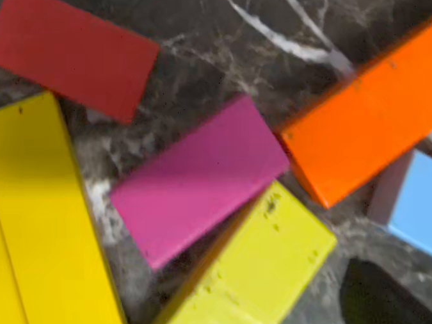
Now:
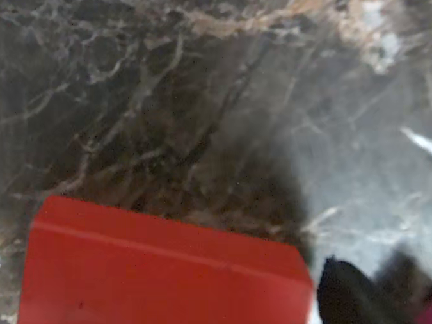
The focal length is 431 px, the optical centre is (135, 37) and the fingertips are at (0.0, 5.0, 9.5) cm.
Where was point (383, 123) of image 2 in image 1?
out of view
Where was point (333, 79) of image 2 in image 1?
out of view
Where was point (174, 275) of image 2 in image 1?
[85, 27]
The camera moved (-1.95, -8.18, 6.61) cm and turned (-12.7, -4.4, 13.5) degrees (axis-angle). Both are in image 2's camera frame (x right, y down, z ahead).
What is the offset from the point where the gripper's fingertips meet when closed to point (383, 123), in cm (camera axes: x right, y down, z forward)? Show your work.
In image 1: out of view, so can't triangulate
Depth ≈ 9.9 cm
Right of the camera ≈ 5.7 cm
Down from the camera ≈ 1.8 cm
Offset = (right, down, depth) - fingertips = (5.7, 1.8, 9.9) - (0.0, 5.0, 9.5) = (5.7, -3.2, 0.4) cm
Between the fingers? no
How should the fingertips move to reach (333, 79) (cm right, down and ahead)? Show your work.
In image 1: out of view, so can't triangulate
Depth ≈ 9.9 cm
Right of the camera = (x - centre x) * depth / focal length = (333 - 135) * 9.9 / 431 = 4.5 cm
Down from the camera = (y - centre y) * depth / focal length = (79 - 37) * 9.9 / 431 = 1.0 cm
Offset = (right, down, depth) - fingertips = (4.5, 1.0, 9.9) - (0.0, 5.0, 9.5) = (4.5, -4.0, 0.4) cm
Between the fingers? no
